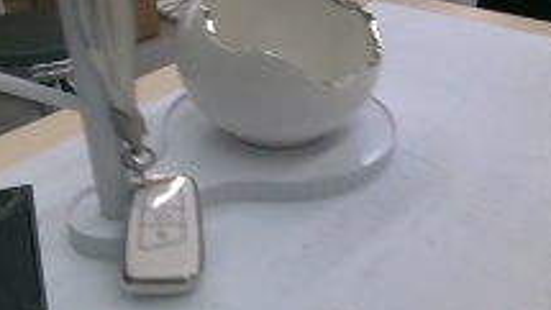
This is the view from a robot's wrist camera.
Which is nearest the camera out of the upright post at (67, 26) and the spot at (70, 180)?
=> The nearer one is the upright post at (67, 26).
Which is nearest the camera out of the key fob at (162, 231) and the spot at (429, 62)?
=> The nearer one is the key fob at (162, 231).
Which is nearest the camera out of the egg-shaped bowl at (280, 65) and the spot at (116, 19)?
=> The nearer one is the spot at (116, 19).
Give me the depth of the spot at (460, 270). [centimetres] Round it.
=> 30 cm.
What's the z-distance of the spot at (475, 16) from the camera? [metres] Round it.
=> It's roughly 0.72 m from the lens.
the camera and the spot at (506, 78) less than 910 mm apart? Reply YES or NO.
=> YES
